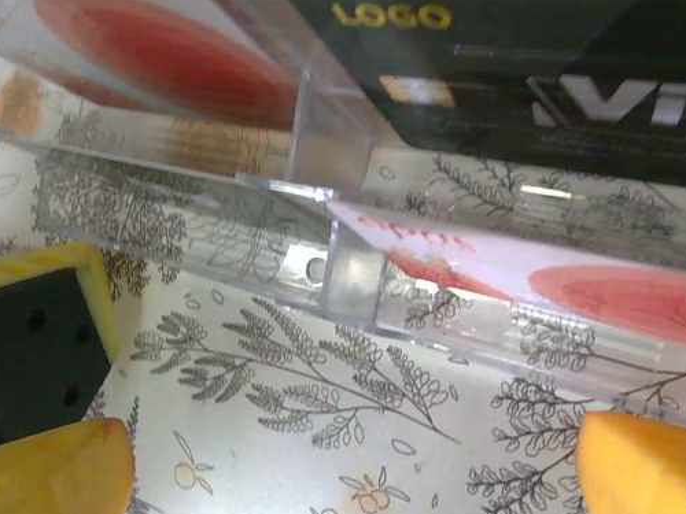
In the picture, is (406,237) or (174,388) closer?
(406,237)

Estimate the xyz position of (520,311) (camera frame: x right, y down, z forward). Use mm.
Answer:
(41, 13, 125)

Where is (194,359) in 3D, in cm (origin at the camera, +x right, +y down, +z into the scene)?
(-4.7, 3.2, 17.0)

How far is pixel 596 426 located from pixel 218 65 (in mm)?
90

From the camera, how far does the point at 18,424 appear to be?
0.446ft

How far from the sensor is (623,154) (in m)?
0.082

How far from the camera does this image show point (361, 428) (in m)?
0.143

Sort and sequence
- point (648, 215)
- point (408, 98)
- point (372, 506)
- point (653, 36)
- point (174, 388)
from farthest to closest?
point (174, 388) → point (372, 506) → point (648, 215) → point (408, 98) → point (653, 36)

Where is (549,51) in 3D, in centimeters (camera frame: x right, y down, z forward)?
(2.4, -2.4, 6.1)

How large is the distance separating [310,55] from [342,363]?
8.8cm

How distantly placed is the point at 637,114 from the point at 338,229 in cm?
5.6

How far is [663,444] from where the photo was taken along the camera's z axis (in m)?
0.076

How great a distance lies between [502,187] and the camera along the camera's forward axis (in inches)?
5.00

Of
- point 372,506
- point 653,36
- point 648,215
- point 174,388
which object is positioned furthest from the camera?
point 174,388

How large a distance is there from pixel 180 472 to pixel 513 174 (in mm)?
135

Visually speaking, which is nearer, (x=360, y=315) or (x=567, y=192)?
(x=567, y=192)

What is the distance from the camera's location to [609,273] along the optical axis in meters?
0.073

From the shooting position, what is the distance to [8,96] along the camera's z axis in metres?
0.217

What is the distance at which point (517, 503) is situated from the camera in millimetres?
125

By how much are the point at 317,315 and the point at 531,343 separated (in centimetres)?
5.7

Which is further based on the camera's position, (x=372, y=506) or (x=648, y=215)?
(x=372, y=506)

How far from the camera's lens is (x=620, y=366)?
115 millimetres

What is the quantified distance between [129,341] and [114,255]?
3.0 centimetres
